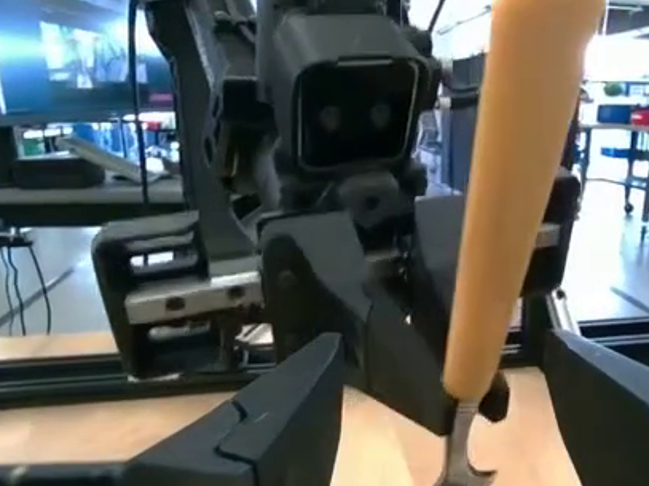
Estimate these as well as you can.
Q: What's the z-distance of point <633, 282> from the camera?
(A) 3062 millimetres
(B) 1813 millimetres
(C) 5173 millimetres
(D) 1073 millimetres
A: A
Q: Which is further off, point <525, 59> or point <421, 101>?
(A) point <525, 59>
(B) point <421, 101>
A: B
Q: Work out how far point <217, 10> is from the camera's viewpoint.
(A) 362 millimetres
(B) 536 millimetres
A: A
